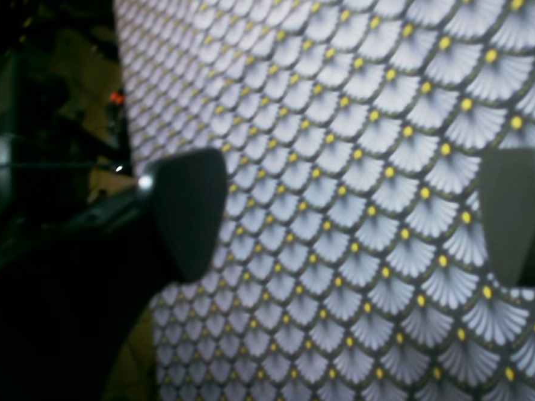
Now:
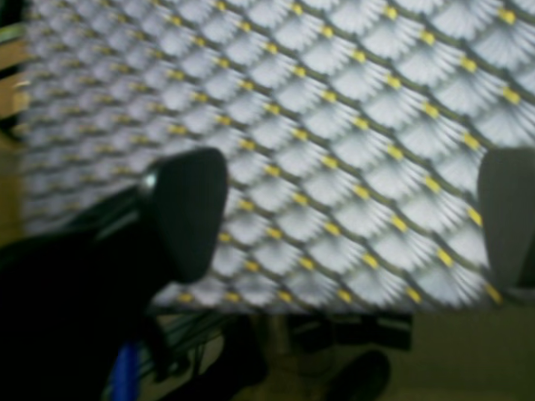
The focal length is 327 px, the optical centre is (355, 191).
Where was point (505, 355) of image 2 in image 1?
out of view
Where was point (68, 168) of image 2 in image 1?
[181, 347]
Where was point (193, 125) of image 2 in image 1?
[266, 325]
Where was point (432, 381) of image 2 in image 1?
out of view
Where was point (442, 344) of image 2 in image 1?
out of view
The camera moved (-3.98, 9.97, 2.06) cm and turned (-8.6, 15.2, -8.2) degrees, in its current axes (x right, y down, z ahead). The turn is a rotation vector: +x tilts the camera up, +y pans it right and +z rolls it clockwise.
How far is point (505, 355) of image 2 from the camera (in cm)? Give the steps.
In image 1: out of view, so can't triangulate
Depth ≈ 86.8 cm
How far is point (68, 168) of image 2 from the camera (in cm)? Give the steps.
In image 1: (181, 347)
Lens distortion: small
Corrected for the turn = (181, 347) rotated by (8.6, -15.2, 8.2) degrees = (42, 280)
Shift in y = 280 - 168 = 112 px
Pixels from centre = 280 - 191 = 89 px
Depth = (focal length × move down - pixels from centre × move ahead) / shift = (327 × 9.97 - 89 × 2.06) / 112 = (3260.19 - 183.34) / 112 = 3076.85 / 112 = 27.5 cm
